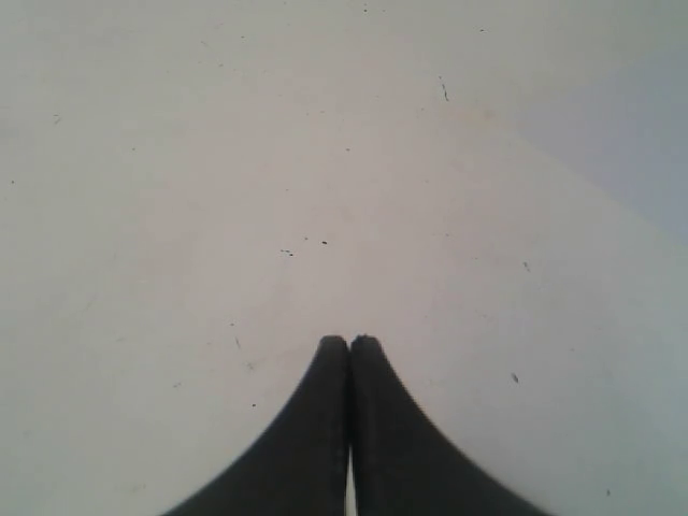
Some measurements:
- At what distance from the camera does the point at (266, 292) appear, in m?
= 0.300
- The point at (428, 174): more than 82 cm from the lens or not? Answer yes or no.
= no
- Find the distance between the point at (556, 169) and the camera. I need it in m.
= 0.378
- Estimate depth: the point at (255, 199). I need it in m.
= 0.360
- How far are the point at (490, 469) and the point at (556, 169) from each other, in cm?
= 22.7
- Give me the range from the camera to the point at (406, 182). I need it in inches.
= 14.6
